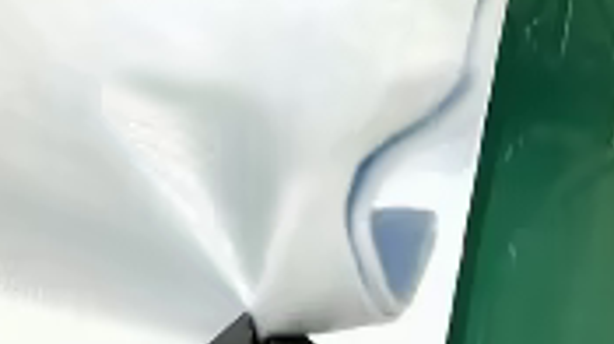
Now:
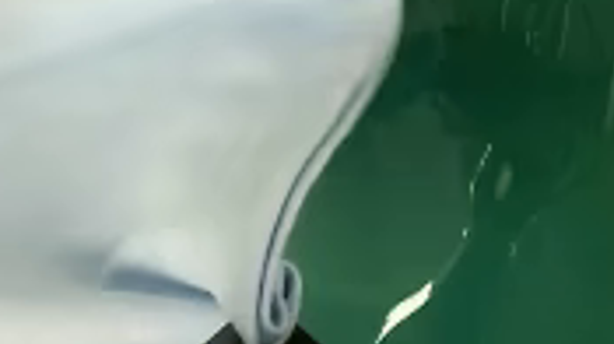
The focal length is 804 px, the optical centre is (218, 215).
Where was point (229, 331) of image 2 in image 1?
on the gripper
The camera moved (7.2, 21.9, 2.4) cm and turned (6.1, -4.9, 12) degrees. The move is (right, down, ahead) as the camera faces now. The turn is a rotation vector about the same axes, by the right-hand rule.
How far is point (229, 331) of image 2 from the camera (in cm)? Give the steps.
Match in image 1: it moves with the camera, so can't triangulate
Depth ~ 15.4 cm
